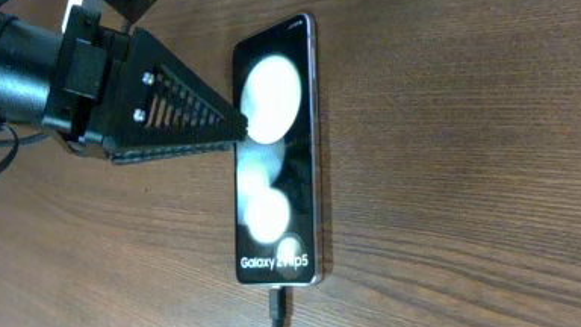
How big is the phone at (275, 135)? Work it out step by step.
Physical size: about 16.6 cm
Edges: (273, 27), (279, 285)
Apparent size = sqrt((279 - 273)^2 + (285 - 27)^2) = 258 px
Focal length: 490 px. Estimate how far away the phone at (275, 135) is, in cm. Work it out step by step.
Depth = focal length * physical size / apparent size = 490 * 16.6 / 258 = 31.5 cm
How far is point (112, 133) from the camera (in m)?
0.253
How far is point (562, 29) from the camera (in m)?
0.213
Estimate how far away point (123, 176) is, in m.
0.442
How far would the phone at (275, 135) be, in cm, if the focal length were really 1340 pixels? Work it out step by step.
Depth = focal length * physical size / apparent size = 1340 * 16.6 / 258 = 86.2 cm
